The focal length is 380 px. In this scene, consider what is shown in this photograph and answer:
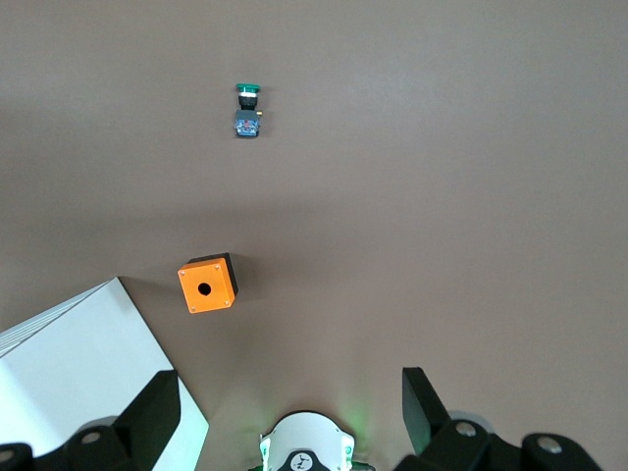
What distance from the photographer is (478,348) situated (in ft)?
2.34

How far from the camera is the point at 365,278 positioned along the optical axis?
2.230 feet

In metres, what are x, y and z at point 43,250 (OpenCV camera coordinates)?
(-0.488, 0.025, 0.672)

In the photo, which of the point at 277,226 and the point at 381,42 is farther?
the point at 277,226

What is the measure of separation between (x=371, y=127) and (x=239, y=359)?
0.49 m

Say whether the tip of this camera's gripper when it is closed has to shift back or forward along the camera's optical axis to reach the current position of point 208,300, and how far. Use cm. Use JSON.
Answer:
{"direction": "forward", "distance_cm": 46.4}

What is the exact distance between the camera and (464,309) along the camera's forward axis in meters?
0.69

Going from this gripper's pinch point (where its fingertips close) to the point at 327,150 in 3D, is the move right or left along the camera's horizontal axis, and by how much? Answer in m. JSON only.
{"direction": "right", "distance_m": 0.029}

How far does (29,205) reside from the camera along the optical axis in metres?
0.65

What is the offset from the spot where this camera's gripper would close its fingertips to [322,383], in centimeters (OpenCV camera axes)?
(2.3, 22.5, 57.4)

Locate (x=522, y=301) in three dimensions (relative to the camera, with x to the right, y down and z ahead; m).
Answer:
(0.376, 0.118, 0.688)

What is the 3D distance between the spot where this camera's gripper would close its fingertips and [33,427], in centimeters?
41.9

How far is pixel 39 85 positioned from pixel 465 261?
2.508 ft

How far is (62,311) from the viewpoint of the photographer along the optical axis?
569mm

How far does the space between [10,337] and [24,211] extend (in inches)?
8.63

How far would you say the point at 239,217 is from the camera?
0.65 m

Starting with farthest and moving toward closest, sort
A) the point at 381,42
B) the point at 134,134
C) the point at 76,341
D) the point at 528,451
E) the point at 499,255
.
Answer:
the point at 499,255 > the point at 134,134 > the point at 381,42 > the point at 76,341 > the point at 528,451

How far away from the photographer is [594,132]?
1.998 ft

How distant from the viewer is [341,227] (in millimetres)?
656

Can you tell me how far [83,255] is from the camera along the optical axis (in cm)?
67.5

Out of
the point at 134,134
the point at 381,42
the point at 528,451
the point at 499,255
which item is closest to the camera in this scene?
the point at 528,451

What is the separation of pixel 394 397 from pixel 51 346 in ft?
1.92

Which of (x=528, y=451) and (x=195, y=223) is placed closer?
(x=528, y=451)

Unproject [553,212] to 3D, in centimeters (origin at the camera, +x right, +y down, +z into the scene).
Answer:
(40.6, -4.2, 64.4)

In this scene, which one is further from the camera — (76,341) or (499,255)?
(499,255)

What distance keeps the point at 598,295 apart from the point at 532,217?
202 millimetres

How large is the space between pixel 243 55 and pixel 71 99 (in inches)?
11.43
